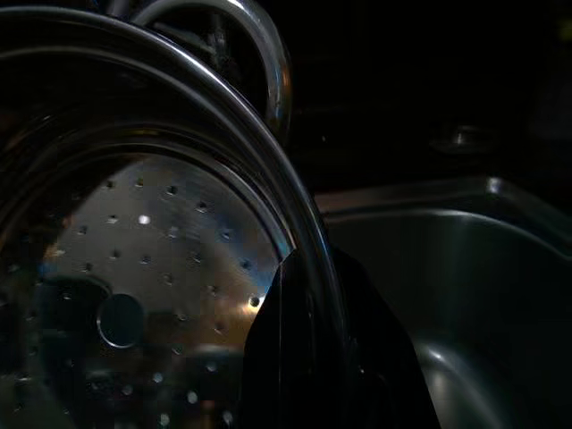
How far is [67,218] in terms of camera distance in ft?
0.485

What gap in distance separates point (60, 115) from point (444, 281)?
344 mm

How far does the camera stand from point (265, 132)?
0.234 feet

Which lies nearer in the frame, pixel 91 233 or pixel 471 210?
pixel 91 233

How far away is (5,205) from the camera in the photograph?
0.462 ft

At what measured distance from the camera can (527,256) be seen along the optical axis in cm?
30.2

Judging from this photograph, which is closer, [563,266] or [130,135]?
[130,135]

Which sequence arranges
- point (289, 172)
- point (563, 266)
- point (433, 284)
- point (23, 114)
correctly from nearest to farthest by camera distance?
point (289, 172) < point (23, 114) < point (563, 266) < point (433, 284)

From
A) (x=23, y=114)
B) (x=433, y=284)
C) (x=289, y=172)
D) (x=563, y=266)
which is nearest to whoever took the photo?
(x=289, y=172)

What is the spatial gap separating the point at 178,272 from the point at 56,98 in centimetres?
7.3

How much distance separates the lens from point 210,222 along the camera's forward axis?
0.451ft

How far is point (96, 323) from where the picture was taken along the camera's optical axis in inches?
5.67

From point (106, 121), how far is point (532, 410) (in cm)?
38.7

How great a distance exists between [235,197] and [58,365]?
3.82 inches

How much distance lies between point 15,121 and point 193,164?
0.204 feet

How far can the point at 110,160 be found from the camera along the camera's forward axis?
14.4 cm

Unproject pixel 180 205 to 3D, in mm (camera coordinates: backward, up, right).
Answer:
(-141, 1, -41)

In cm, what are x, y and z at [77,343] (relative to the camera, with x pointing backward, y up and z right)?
(-14.3, -5.4, -8.3)

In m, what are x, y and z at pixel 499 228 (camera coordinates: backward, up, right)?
(-0.323, -0.018, 0.191)

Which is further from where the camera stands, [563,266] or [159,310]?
[563,266]

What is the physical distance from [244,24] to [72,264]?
11.6 centimetres

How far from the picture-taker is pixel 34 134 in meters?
0.133

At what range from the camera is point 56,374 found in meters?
0.141
